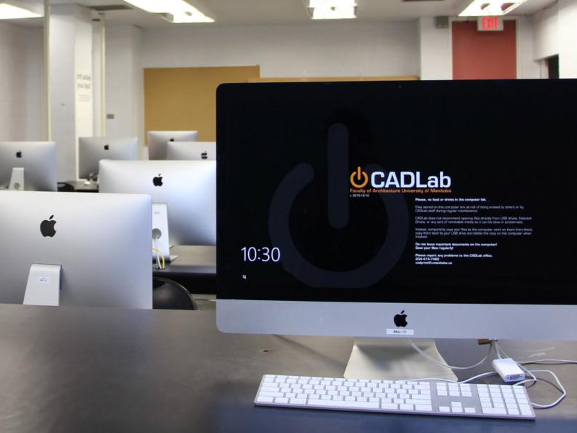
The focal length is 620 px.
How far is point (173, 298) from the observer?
6.69 ft

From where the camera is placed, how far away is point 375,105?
1.11 metres

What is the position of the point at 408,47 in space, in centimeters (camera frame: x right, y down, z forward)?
(178, -250, 919)

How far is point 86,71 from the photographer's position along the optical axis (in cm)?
809

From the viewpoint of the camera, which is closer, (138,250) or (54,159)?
(138,250)

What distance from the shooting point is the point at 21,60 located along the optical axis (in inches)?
379

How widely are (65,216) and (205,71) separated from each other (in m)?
8.40

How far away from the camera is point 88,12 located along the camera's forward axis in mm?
8163

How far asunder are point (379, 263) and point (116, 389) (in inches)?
20.2

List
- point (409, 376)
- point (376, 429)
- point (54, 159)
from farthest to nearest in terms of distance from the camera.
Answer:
point (54, 159), point (409, 376), point (376, 429)

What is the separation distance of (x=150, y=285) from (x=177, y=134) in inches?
152

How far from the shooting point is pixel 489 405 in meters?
0.98

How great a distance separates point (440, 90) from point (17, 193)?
1.15 meters

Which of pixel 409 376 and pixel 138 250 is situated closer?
pixel 409 376

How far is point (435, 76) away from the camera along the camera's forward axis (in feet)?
28.8

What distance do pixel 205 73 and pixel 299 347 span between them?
347 inches

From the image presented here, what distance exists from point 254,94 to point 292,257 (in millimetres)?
308

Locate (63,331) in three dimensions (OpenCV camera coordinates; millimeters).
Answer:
(-503, 257, 1384)

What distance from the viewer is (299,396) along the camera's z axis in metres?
1.02

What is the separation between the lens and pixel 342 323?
44.0 inches

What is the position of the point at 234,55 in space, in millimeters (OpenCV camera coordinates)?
(-841, -2488, 9560)

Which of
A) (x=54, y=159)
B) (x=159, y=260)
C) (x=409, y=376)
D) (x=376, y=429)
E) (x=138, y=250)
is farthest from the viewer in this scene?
(x=54, y=159)

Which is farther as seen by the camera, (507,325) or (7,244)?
(7,244)
